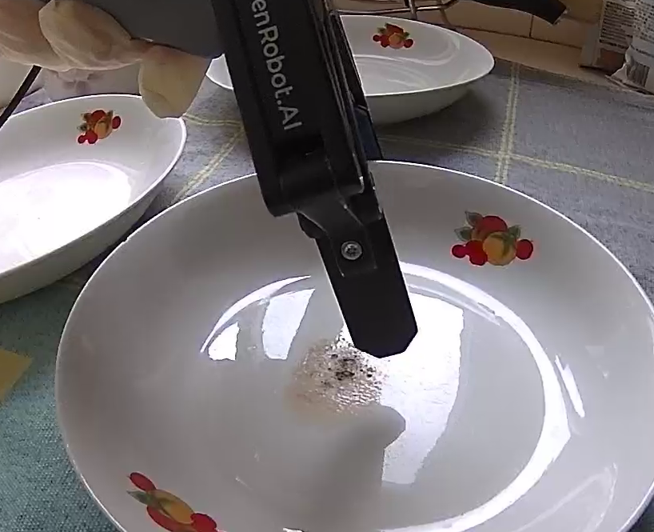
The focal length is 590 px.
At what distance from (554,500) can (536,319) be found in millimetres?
66

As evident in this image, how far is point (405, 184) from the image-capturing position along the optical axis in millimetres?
225

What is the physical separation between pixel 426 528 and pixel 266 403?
0.06 metres

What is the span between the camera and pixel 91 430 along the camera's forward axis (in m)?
0.13

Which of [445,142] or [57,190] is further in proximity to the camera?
[445,142]

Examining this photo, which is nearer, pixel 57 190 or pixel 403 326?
pixel 403 326

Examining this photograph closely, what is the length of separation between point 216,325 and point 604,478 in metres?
0.12

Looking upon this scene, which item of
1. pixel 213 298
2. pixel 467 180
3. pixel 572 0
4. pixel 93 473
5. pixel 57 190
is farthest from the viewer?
pixel 572 0

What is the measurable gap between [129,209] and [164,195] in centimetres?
7.1

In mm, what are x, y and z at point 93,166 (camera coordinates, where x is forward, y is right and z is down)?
(315, -131, -60)

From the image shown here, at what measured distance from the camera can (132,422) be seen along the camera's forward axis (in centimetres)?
14.8

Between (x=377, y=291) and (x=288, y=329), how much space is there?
0.06 meters

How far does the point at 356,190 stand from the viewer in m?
0.12

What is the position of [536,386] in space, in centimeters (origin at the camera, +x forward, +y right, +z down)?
(16.3, 6.1, 3.4)

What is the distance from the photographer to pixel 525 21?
0.52 metres

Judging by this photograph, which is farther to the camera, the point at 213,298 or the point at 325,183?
the point at 213,298

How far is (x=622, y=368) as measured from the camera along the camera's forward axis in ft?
0.49

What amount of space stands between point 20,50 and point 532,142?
27.2cm

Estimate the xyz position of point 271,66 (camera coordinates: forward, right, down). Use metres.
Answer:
(0.113, -0.011, -0.040)

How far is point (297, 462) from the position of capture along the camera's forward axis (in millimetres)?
151

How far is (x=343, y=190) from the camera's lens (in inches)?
4.77

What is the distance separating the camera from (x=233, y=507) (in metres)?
0.14

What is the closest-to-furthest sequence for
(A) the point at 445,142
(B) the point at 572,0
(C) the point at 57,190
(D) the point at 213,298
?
(D) the point at 213,298 → (C) the point at 57,190 → (A) the point at 445,142 → (B) the point at 572,0
